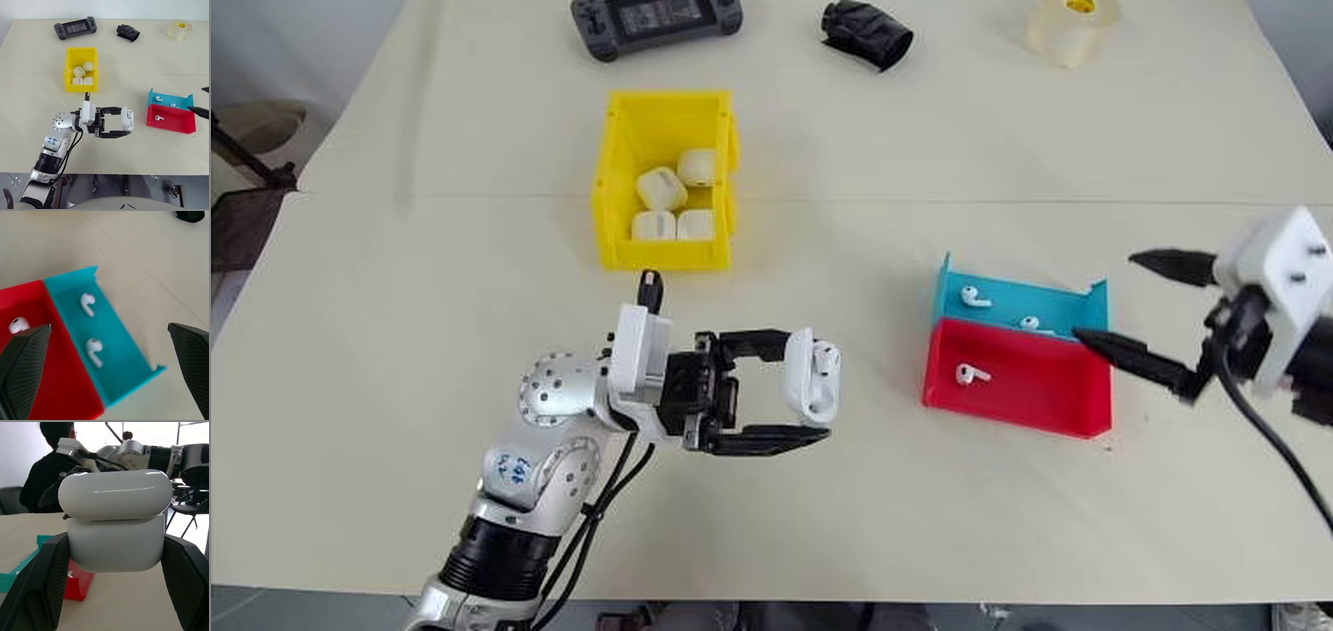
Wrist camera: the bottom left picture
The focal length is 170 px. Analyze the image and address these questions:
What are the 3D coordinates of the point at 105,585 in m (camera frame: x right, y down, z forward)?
(0.002, 0.099, 0.285)

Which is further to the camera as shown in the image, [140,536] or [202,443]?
[202,443]

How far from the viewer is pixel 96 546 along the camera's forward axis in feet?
0.286

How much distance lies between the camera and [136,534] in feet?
0.278

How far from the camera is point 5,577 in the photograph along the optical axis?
0.257 m

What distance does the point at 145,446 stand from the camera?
0.337 metres

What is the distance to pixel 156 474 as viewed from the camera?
8.1cm

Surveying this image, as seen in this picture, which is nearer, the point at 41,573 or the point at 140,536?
the point at 41,573

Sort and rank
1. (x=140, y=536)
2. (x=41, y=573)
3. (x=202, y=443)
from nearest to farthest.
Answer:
1. (x=41, y=573)
2. (x=140, y=536)
3. (x=202, y=443)

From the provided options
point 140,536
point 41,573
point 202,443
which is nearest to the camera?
point 41,573

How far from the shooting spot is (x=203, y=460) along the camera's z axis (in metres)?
0.305

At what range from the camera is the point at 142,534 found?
8.5cm

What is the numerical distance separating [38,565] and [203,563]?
6.4cm

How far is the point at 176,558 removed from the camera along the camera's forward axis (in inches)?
3.06

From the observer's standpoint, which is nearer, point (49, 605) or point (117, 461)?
point (49, 605)

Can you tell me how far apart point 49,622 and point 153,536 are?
59 mm

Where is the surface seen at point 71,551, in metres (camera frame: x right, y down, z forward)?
(-0.018, 0.013, 0.091)

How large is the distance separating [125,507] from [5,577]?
10.04 inches

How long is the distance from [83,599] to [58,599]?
7.52 inches

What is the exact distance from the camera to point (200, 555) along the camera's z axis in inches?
2.73

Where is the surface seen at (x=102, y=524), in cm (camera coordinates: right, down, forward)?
(-0.1, -0.1, 8.7)

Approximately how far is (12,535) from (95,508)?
54.0 cm

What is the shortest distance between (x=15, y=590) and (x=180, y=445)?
0.371 meters
